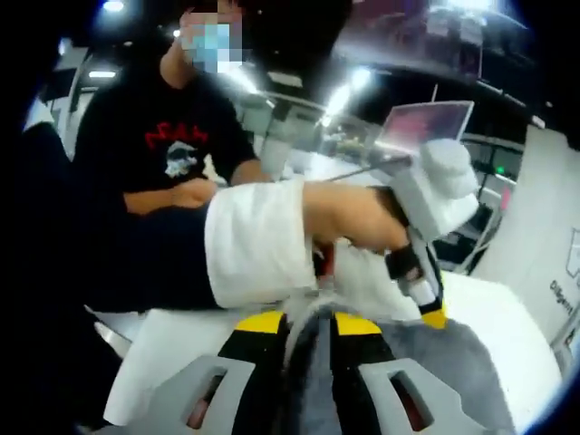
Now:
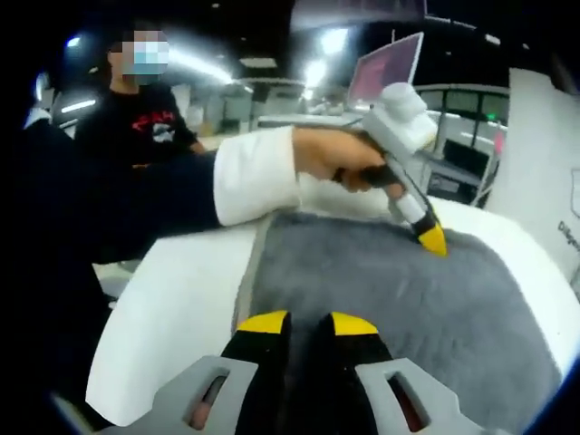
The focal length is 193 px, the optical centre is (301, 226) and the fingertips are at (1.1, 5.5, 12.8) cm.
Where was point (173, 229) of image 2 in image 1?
[169, 301]
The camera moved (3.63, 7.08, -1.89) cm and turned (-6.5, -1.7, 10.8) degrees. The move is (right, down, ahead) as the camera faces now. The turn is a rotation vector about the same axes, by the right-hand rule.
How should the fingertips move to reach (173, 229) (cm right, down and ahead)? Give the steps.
Same point in image 1: (169, 301)
Lens distortion: too large to triangulate
Depth: about 18.1 cm
Right of the camera: about -14.3 cm
Down from the camera: about 0.4 cm
From the fingertips = (right, down, depth) - fingertips = (-14.3, 0.4, 18.1) - (1.1, 5.5, 12.8) = (-15.4, -5.1, 5.3) cm
Between the fingers? no
